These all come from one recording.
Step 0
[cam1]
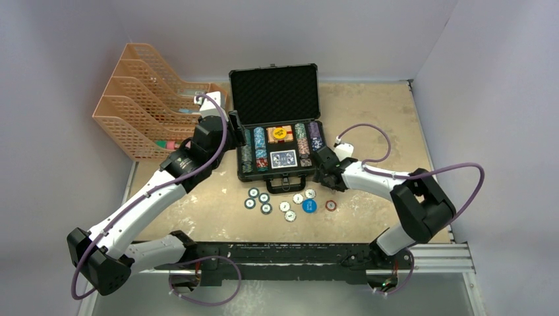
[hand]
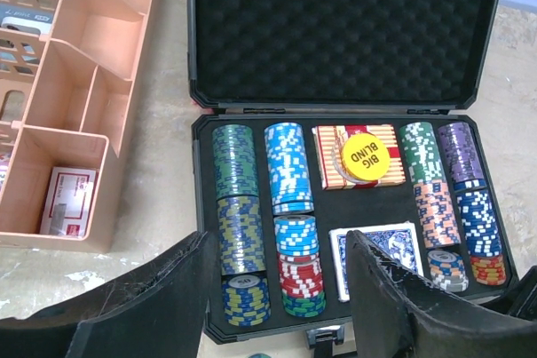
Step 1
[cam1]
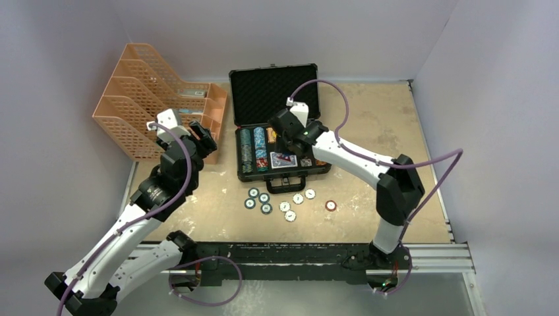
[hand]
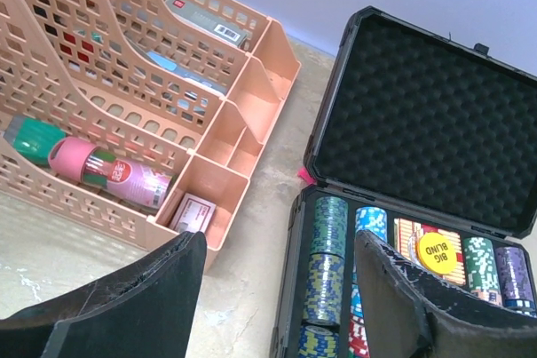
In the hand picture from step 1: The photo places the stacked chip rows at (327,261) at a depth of 394 mm.
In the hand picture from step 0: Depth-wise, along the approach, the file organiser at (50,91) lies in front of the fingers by 191 mm.
